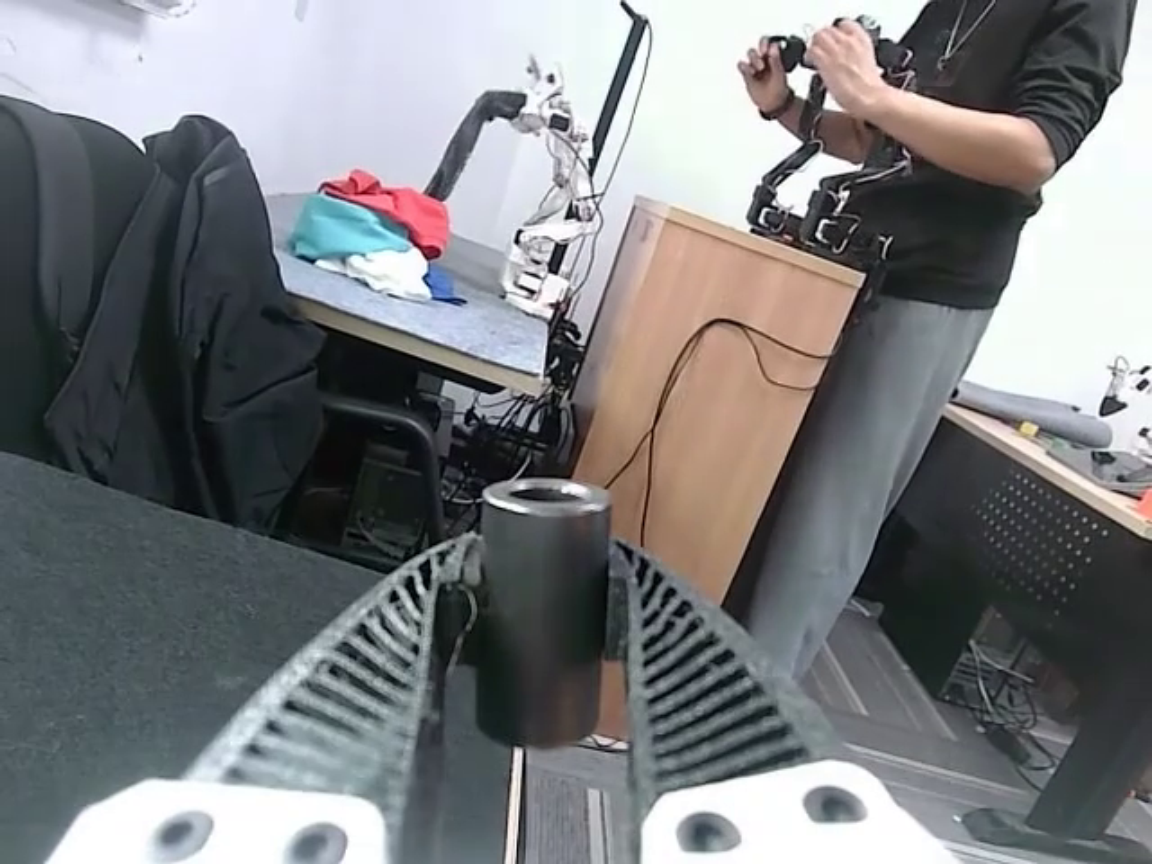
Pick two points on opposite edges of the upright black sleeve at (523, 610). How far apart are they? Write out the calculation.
Actual span ≈ 2.1 cm
Edge pixels: (475, 606), (607, 619)
Span in the image = √((607 − 475)² + (619 − 606)²) = 133 px
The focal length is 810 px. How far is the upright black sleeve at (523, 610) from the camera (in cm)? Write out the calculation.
Distance = focal length × actual span ÷ span in the image = 810 × 2.1 ÷ 133 = 12.8 cm
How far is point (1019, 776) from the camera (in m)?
1.497
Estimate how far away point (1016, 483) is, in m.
1.384
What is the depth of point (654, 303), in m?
1.050
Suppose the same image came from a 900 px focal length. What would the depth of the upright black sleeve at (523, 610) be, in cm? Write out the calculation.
Distance = focal length × actual span ÷ span in the image = 900 × 2.1 ÷ 133 = 14.2 cm
